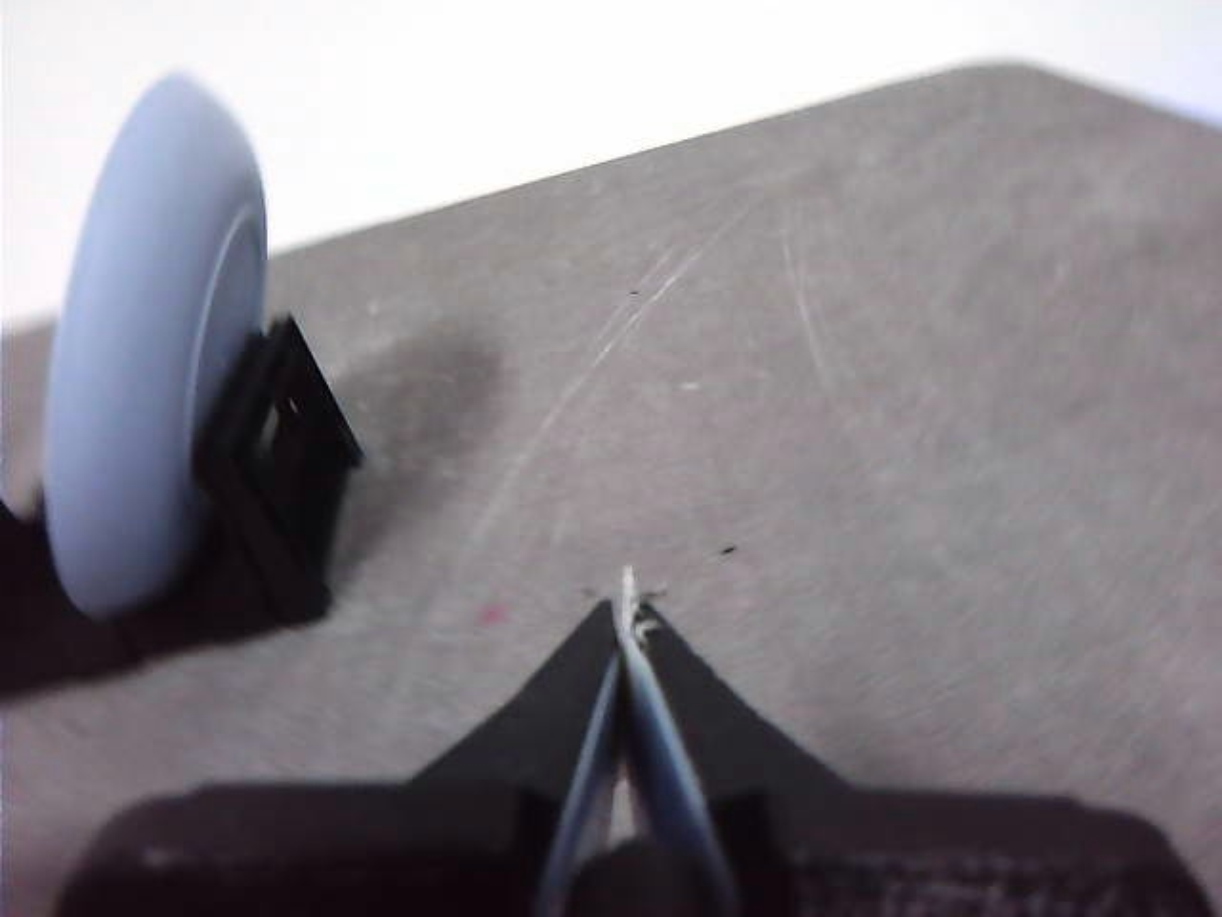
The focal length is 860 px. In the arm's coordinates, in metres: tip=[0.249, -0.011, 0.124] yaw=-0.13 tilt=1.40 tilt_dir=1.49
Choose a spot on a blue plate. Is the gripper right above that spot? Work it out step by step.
Blue plate: pixel (144, 342)
Where the gripper would land: below the picture
Gap right in the picture ≈ -0.136 m
Gap up in the picture ≈ 0.127 m
Picture right, in the arm's axes = (cos(yaw), sin(yaw)) = (cos(-0.13), sin(-0.13)) = (0.992, -0.130)
Picture up, in the arm's axes = (-sin(yaw), cos(yaw)) = (0.130, 0.992)
Move = gap right × picture right + gap up × picture up = -0.136 × (0.992, -0.130) + 0.127 × (0.130, 0.992) = (-0.118, 0.144) m
Goal = tip + move = (0.249, -0.011) + (-0.118, 0.144) = (0.131, 0.133) m
Length of the move = √((-0.118)² + 0.144²) = 0.186 m
Lined up (within 0.02 m)? 0.186 ≥ 0.02, so no
